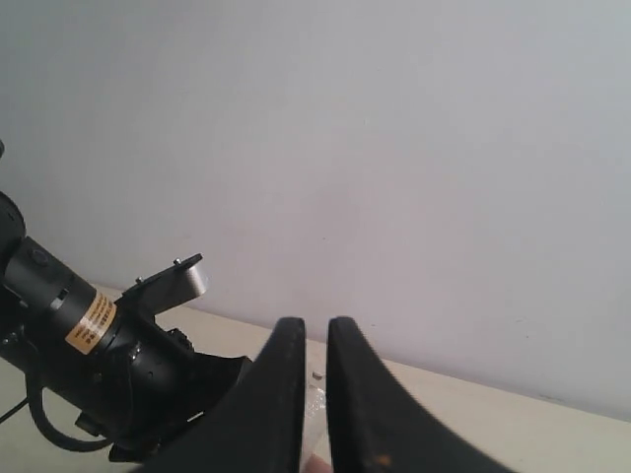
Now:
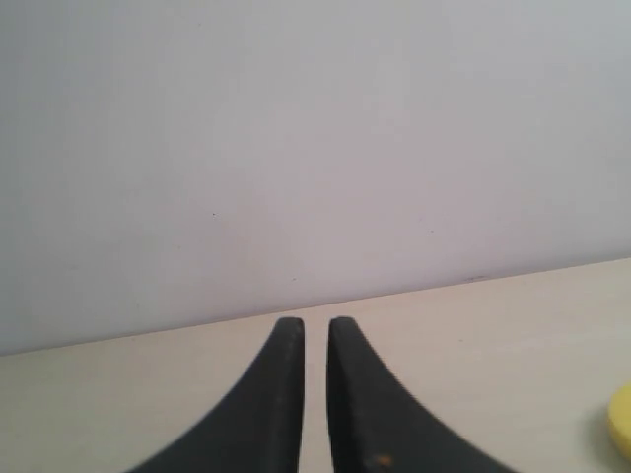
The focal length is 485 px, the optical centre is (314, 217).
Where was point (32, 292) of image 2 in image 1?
[149, 246]
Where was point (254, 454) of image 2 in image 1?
on the gripper
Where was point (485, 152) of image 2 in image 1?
[613, 282]
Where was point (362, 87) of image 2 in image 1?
[510, 177]
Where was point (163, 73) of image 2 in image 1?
[330, 104]
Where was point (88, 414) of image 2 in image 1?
hidden
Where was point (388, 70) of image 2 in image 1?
[543, 171]
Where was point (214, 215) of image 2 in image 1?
[325, 241]
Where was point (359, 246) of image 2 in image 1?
[448, 321]
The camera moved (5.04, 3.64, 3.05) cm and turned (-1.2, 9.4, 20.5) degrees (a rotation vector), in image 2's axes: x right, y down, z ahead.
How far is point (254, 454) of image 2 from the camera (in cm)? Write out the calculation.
Match in image 1: it moves with the camera, so can't triangulate
Depth by eye ≈ 6.4 cm
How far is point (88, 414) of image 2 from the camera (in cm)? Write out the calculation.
Match in image 1: hidden, so can't triangulate
Depth by eye ≈ 56.0 cm
